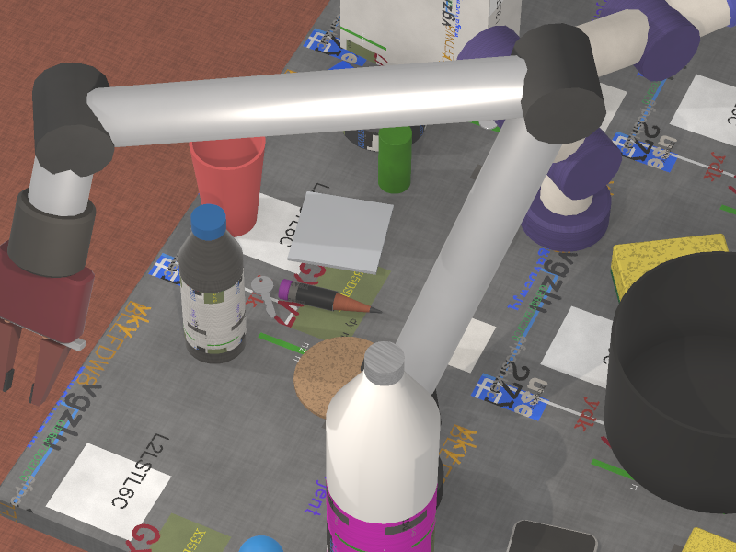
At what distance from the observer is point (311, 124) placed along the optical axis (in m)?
1.87

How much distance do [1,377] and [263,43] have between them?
1.70 metres

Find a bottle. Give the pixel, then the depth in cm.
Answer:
(382,459), 194.8 cm

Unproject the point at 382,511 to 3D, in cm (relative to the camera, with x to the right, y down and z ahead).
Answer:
(1.1, 18.2, 199.7)

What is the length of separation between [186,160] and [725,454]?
1539 mm

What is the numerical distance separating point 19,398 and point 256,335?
3.351 feet

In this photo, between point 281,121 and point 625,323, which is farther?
point 625,323

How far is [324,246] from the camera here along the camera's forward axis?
238.6 centimetres

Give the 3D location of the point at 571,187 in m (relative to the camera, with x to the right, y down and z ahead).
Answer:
(0.183, -0.080, 2.315)

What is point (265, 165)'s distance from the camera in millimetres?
2454

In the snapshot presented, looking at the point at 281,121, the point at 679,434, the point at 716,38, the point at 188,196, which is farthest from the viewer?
the point at 188,196

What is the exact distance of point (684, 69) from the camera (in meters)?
2.54

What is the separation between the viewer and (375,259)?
2376 mm

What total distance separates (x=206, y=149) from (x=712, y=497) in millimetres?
564

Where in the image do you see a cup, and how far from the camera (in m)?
(230, 178), 2.319 m

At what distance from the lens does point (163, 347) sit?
7.593 feet

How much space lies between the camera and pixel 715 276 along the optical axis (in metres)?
2.26

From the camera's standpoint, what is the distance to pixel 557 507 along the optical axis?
220.8 cm

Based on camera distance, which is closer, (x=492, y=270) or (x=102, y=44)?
(x=492, y=270)
